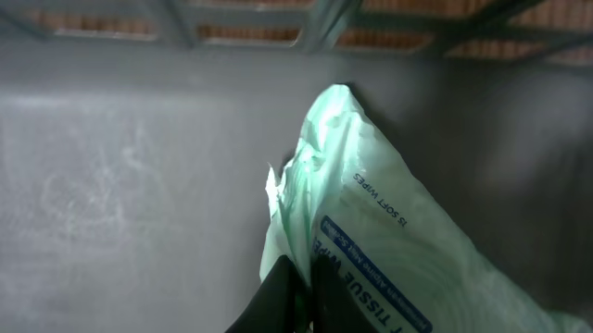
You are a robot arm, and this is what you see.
I'm checking: the spot at pixel [182, 80] further than 0.2 meters from the camera? Reply YES or NO.
Answer: NO
Estimate how far the spot at pixel [507, 156] lies from the spot at pixel [124, 74] in the physical scene. (in m) Number only.
Answer: 0.145
Depth reading at the spot at pixel [161, 288] (m)? Number only.
Answer: 0.106
